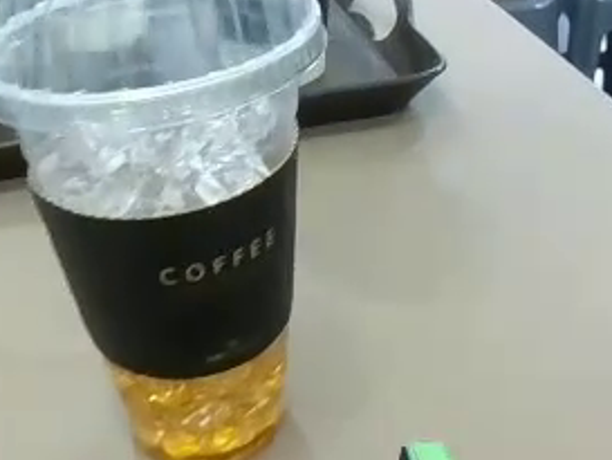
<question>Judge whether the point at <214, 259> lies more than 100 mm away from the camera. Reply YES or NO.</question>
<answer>YES</answer>
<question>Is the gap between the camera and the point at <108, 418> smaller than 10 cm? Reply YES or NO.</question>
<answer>NO</answer>
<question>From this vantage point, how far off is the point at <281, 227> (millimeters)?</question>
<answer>Around 223 mm.</answer>
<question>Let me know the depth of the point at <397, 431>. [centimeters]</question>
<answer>Roughly 27.7 cm from the viewpoint.</answer>
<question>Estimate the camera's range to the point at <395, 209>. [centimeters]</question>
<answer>Somewhere near 38.8 cm.</answer>
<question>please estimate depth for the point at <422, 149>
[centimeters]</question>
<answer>Roughly 43.4 cm.</answer>
